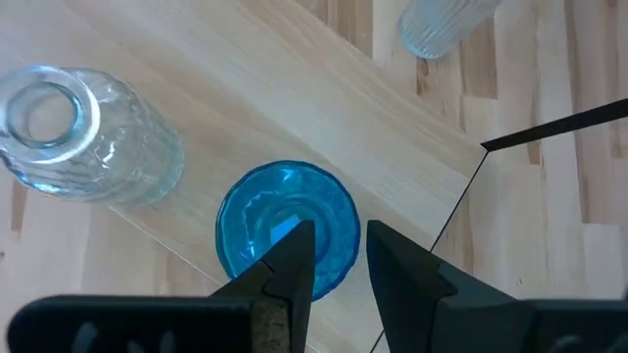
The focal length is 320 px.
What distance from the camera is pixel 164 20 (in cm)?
22.2

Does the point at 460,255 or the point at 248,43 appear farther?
the point at 460,255

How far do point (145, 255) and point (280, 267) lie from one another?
21.5 cm

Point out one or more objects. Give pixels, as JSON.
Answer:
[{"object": "clear vase", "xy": [84, 132]}, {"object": "teal vase", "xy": [286, 226]}]

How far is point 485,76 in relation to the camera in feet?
1.043

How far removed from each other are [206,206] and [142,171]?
0.192ft

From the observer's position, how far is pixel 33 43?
0.205 m

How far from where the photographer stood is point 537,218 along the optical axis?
30.8cm

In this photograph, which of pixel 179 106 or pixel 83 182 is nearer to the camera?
pixel 83 182

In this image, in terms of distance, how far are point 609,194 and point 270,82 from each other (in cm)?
36.2

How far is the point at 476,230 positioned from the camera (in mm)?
295

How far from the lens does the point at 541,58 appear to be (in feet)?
1.094

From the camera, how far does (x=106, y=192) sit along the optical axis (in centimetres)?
14.1

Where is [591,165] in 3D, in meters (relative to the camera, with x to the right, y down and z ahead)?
(0.287, -0.015, 0.327)

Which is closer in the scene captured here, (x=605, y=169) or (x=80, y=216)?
(x=80, y=216)

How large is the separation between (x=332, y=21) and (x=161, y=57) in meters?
0.158

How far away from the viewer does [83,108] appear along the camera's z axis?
11.8 cm

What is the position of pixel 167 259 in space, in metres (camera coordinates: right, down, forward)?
(-0.115, 0.062, 0.244)
